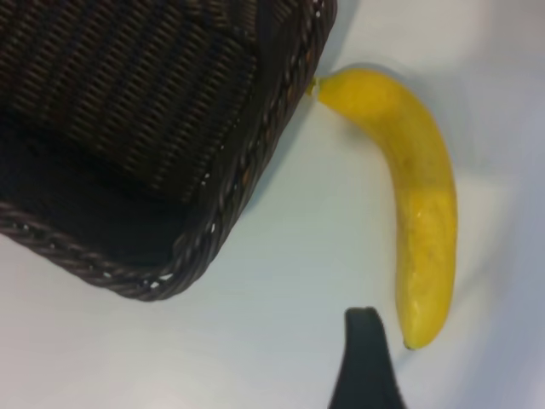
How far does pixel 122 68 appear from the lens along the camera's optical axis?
0.308m

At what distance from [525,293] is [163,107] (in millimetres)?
281

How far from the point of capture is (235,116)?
12.09 inches

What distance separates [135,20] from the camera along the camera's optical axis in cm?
31.1

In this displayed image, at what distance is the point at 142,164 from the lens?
0.986ft

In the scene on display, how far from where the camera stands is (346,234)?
30.6 centimetres

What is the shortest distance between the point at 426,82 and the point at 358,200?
0.328 feet

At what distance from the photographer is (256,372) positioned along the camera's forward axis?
0.293 m

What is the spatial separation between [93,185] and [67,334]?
10.2 centimetres

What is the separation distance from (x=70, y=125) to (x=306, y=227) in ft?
0.577

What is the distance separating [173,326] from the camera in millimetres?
294

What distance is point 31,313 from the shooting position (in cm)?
29.2

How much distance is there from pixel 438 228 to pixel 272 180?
0.113 metres

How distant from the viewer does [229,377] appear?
0.957 feet

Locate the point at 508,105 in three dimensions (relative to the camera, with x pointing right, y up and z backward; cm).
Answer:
(16.8, 6.5, -31.9)

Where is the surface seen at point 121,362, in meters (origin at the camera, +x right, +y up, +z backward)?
(-0.102, -0.111, -0.291)

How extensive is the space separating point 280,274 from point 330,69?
15.1 centimetres

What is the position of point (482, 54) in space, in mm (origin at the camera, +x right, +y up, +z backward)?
(151, 103, -323)
